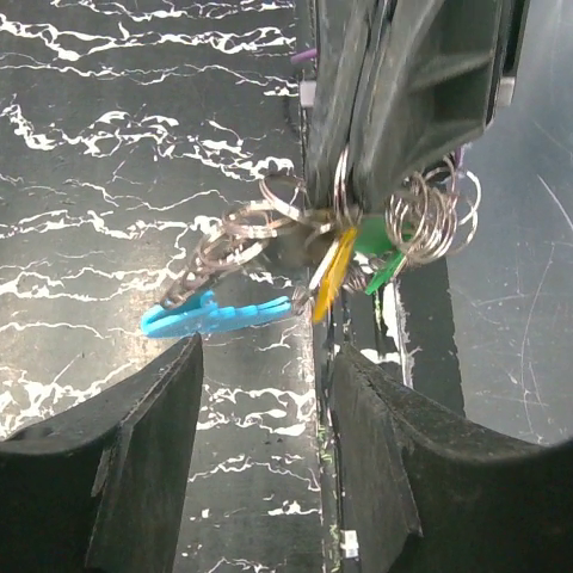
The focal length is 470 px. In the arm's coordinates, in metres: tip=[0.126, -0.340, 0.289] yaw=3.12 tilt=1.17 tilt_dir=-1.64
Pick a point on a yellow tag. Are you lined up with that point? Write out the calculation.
Yellow tag: at (331, 283)
Where the gripper would land if lowered straight down: (231, 402)
Gap right in the image ≈ 0.019 m
Gap up in the image ≈ 0.016 m
Image right, in the arm's axes = (cos(yaw), sin(yaw)) = (cos(3.12), sin(3.12)) = (-1.000, 0.022)
Image up, in the arm's axes = (-sin(yaw), cos(yaw)) = (-0.022, -1.000)
Move = gap right · image right + gap up · image up = 0.019 · (-1.000, 0.022) + 0.016 · (-0.022, -1.000) = (-0.019, -0.016) m
New position = tip + move = (0.126, -0.340) + (-0.019, -0.016) = (0.107, -0.356) m
Length of the move = √((-0.019)² + (-0.016)²) = 0.025 m
Lined up (within 0.02 m)? 0.025 ≥ 0.02, so no
